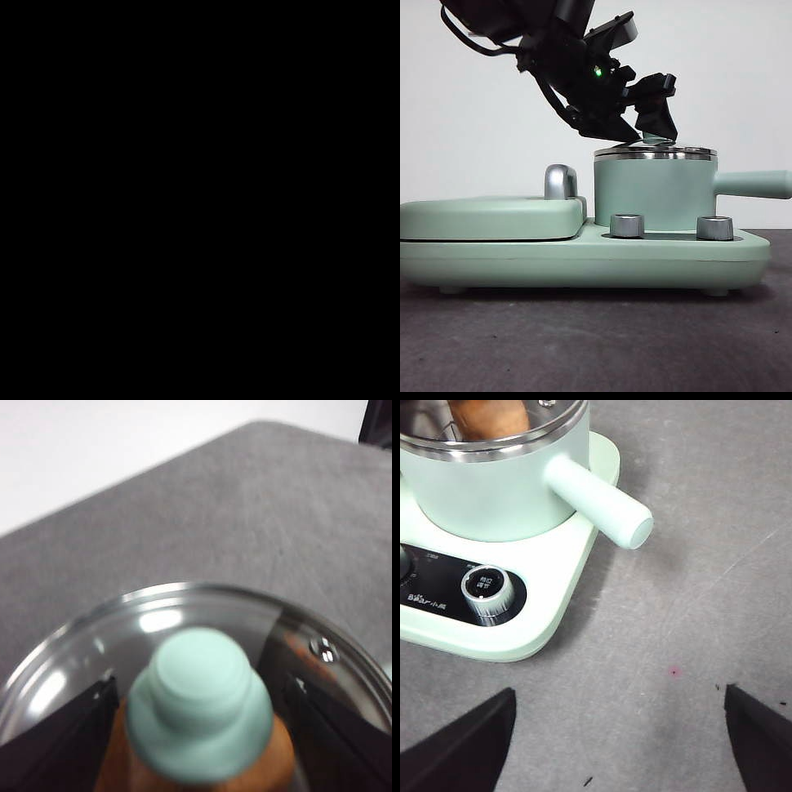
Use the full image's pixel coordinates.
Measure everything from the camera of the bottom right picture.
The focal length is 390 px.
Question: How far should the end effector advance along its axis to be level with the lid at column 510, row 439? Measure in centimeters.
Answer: 16.5 cm

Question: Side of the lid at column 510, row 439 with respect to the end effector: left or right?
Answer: left

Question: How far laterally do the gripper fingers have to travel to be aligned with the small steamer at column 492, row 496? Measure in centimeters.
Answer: 9.2 cm left

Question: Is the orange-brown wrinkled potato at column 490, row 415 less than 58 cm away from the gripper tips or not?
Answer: yes

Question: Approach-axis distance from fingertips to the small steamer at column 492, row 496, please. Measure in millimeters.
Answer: 183 mm

